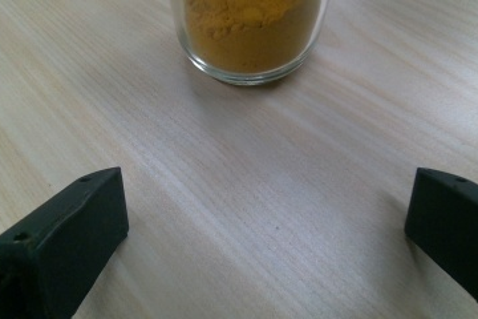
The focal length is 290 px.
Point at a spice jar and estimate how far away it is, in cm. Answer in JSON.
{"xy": [247, 37], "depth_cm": 7.4}
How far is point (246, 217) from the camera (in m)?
0.078
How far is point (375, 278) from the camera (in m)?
0.071
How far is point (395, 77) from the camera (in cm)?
10.2
